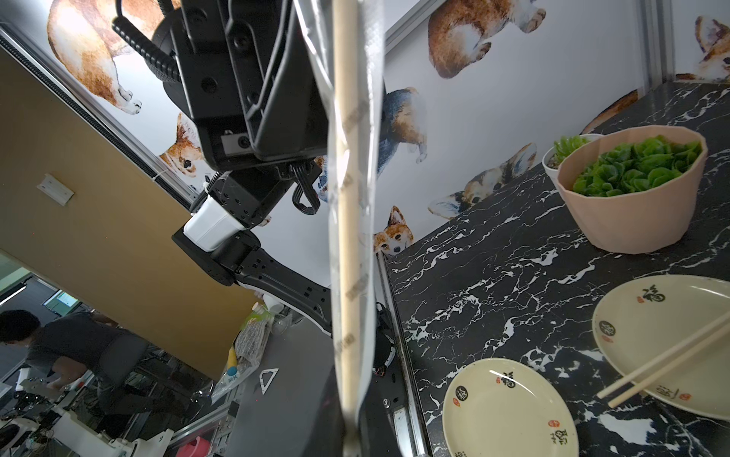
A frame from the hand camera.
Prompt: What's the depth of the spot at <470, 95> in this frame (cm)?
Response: Somewhere near 57.0 cm.

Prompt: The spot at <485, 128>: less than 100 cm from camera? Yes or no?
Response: Yes.

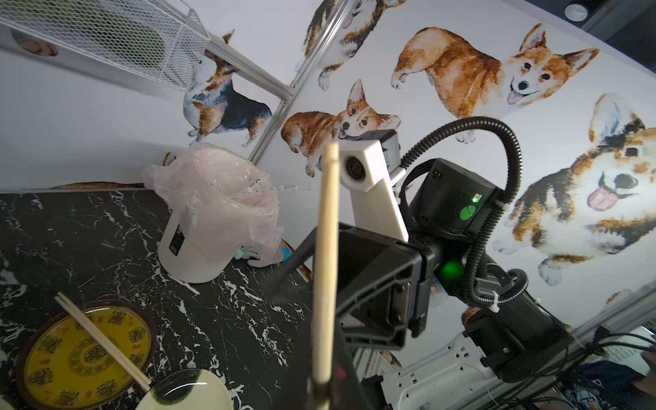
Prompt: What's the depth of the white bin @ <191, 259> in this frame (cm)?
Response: Somewhere near 47.7 cm.

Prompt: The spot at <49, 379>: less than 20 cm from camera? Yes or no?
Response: No.

